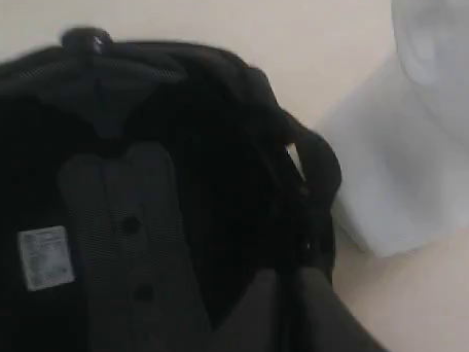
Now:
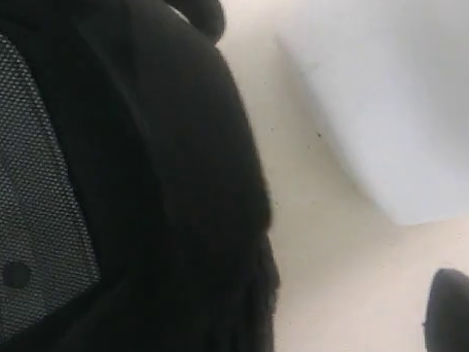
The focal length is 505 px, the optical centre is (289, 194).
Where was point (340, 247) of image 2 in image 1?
[350, 290]
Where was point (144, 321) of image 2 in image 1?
on the gripper
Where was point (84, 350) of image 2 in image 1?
on the gripper
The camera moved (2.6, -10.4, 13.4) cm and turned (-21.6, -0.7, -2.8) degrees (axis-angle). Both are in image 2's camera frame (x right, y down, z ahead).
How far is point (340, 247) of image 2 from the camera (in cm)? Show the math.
Match in image 1: (350, 290)
Lens distortion: small
With the camera's turn undone = (350, 290) rotated by (21.6, 0.7, 2.8) degrees = (356, 100)
Parallax in y = 100 - 247 = -147 px
Pixels from centre = 100 - 194 = -94 px
Depth = (focal length * move down - pixels from centre * move ahead) / parallax = (505 * (-10.4) - (-94) * 13.4) / (-147) = (-5252 - (-1259.6)) / (-147) = -3992.4 / (-147) = 27.2 cm
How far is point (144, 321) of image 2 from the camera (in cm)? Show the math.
Match in image 1: it moves with the camera, so can't triangulate
Estimated depth ~ 11.0 cm
